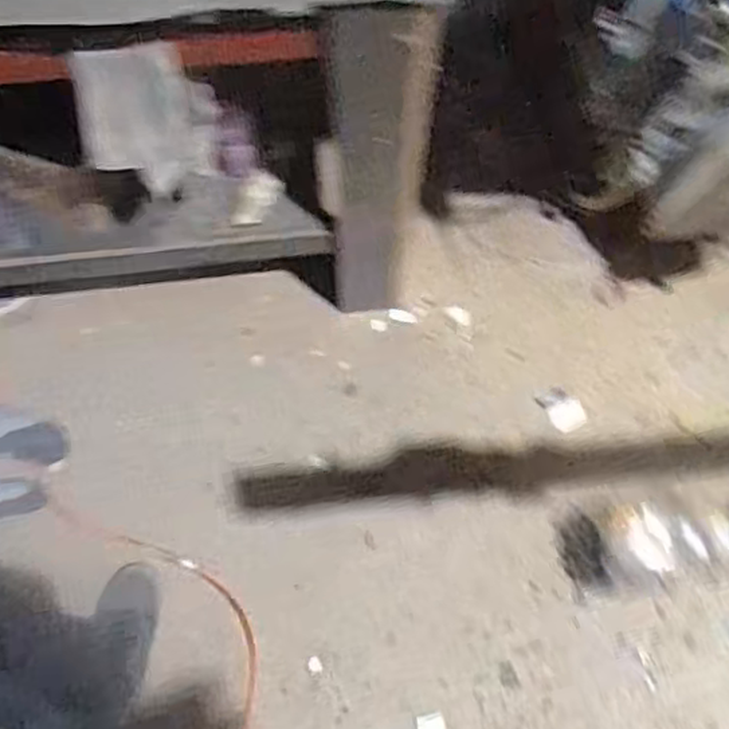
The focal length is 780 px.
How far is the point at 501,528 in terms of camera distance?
1473mm

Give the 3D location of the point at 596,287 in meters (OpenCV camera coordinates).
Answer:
(0.459, -0.156, 1.538)

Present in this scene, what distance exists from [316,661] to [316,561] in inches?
6.25

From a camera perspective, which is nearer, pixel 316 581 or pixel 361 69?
pixel 361 69

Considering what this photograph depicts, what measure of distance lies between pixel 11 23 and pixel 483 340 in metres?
1.048

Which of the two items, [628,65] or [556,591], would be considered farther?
[556,591]

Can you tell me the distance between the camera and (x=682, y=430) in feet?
4.820

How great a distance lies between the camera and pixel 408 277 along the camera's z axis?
1.553 m

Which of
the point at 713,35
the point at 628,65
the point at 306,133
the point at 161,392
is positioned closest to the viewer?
the point at 713,35

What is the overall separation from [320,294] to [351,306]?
0.066m

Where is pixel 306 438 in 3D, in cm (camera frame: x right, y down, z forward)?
(-11.0, 13.4, 152.8)

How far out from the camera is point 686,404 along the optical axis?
1479mm

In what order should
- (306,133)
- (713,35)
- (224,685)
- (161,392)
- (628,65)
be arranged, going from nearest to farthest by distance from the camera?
1. (713,35)
2. (628,65)
3. (306,133)
4. (224,685)
5. (161,392)

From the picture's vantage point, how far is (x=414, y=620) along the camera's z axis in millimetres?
1421

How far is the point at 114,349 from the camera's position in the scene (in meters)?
1.507

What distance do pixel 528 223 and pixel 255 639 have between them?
0.918 m

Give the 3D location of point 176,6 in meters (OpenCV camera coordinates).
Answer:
(-0.184, -0.351, 0.728)

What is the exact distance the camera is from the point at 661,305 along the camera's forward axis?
60.02 inches

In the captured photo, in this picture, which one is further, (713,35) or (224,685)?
(224,685)

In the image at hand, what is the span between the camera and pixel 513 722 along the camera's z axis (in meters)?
1.349

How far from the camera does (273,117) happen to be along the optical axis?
3.773ft

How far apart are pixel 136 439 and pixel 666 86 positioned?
1.086m

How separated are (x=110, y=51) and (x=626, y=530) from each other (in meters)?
0.686
